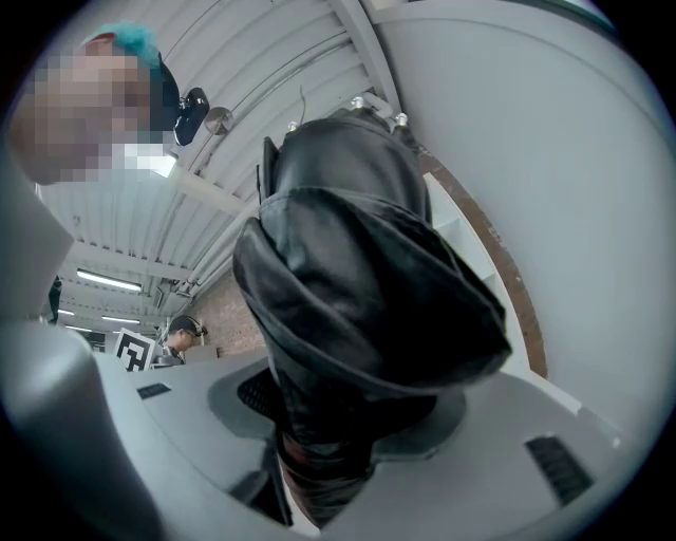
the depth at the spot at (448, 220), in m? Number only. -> 0.69
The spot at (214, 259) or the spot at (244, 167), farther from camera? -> spot at (214, 259)
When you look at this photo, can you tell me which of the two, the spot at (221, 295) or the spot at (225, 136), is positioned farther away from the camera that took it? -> spot at (221, 295)
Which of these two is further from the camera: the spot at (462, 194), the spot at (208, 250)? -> spot at (208, 250)
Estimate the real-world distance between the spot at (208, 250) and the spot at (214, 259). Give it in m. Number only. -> 0.21
